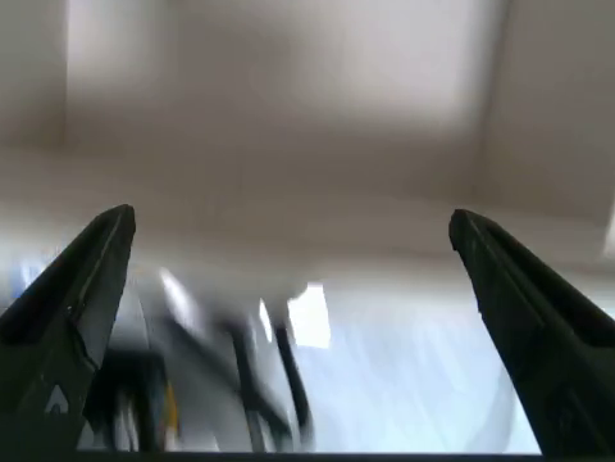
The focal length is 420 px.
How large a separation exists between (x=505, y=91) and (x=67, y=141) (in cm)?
35.1

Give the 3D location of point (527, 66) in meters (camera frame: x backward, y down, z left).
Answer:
(-0.321, -0.120, -0.159)

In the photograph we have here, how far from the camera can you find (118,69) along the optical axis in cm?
31.8

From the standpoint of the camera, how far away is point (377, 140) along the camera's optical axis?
0.36 meters

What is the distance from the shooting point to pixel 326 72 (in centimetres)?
34.4

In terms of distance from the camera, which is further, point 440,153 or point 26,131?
point 440,153

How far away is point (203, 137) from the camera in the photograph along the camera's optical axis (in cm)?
34.0

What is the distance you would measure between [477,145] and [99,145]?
1.033 ft

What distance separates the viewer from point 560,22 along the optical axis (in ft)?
0.96

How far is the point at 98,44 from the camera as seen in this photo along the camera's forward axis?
312 mm

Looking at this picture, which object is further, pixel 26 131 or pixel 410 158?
pixel 410 158

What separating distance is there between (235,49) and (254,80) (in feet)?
0.09

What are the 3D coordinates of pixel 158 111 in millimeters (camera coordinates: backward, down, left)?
(-330, -98, 122)

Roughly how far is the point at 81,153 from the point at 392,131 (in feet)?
0.85

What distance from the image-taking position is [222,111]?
1.108 feet

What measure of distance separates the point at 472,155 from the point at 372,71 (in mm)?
111

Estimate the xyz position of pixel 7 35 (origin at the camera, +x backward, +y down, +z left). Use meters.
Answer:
(-0.234, -0.119, 0.183)

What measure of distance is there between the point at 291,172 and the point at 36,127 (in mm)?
195

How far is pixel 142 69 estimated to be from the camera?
32.2 centimetres

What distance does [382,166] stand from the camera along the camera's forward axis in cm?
36.3
